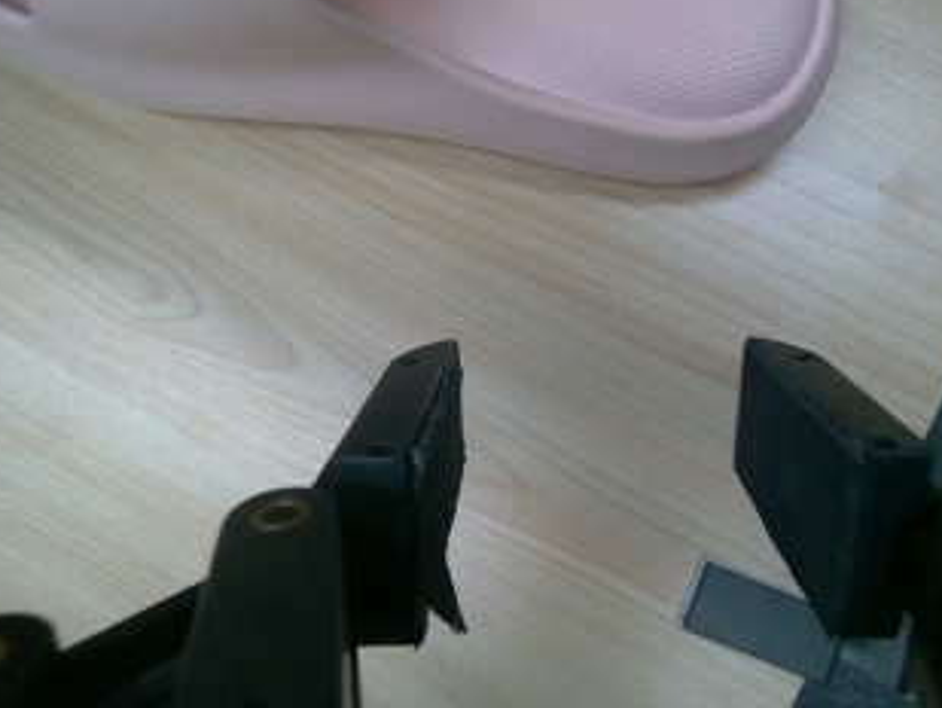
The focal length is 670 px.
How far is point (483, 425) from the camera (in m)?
0.20
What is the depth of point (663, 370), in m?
0.20
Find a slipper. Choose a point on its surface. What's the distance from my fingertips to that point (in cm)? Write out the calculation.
Where the fingertips would meet: at (600, 380), depth ≈ 11.2 cm
Slipper: at (644, 77), depth ≈ 17.9 cm
Ahead = object depth - fingertip depth = 17.9 - 11.2 = 6.7 cm
Right of the fingertips ≈ 1.7 cm
Down from the fingertips ≈ -7.8 cm
Straight-line distance = √(ahead² + right² + down²) = √(6.7² + 1.7² + (-7.8)²) = 10.4 cm
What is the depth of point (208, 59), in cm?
17.7
